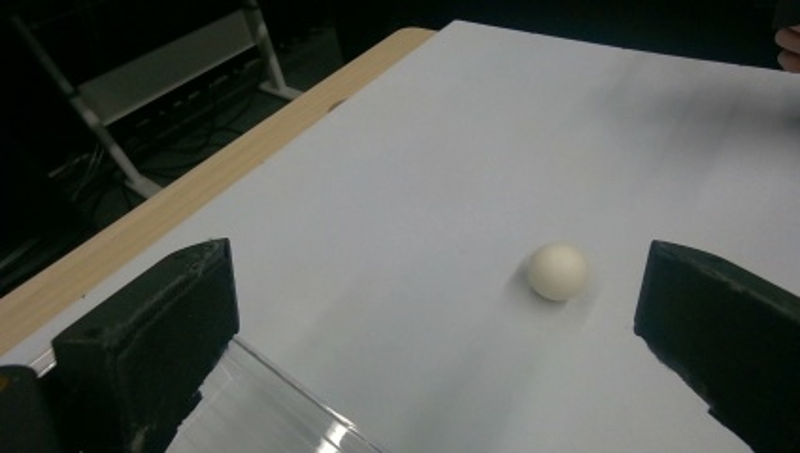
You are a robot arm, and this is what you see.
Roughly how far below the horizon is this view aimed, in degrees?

Roughly 48 deg

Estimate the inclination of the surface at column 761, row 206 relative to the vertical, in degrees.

Roughly 90 deg

